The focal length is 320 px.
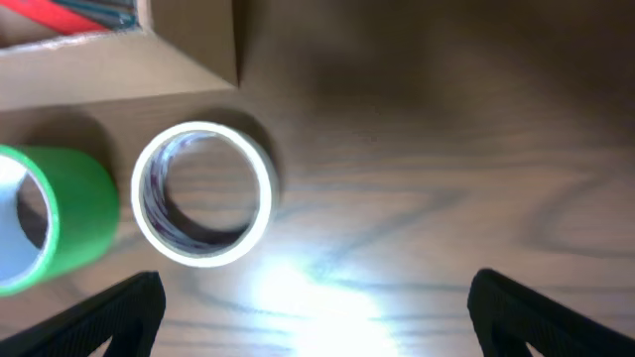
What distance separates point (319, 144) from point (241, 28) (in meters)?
0.094

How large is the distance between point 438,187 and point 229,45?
0.534 feet

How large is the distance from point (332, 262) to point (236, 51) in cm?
15.6

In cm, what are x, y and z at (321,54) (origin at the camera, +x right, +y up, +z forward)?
(0.5, 8.1, 21.1)

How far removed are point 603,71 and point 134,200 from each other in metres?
0.300

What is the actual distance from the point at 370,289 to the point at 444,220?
0.218ft

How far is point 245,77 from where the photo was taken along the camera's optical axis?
0.216m

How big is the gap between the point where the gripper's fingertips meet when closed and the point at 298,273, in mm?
128

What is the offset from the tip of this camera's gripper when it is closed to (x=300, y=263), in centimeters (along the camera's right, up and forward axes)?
(-0.9, -2.4, 12.3)

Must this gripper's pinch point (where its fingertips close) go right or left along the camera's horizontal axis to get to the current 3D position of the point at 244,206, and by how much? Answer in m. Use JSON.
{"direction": "left", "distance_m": 0.048}

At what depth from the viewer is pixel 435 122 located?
0.206 meters

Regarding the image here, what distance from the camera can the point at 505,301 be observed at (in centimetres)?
7.7

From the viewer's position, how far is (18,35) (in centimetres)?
23.1

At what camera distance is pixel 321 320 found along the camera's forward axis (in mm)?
219

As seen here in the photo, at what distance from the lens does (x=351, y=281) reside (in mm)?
215

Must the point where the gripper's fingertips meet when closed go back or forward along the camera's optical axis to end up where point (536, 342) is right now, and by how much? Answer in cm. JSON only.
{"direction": "back", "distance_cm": 2.7}

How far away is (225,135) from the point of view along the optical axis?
19.7 cm

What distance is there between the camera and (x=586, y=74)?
0.643 ft

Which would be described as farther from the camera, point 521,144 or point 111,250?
point 111,250

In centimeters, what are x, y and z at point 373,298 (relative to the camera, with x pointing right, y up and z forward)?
(3.9, -8.1, 21.4)

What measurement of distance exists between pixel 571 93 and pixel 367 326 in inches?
7.75

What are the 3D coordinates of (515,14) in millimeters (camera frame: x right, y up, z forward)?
(125, 101, 199)

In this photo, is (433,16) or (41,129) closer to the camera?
(433,16)

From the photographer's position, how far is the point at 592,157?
0.648 feet
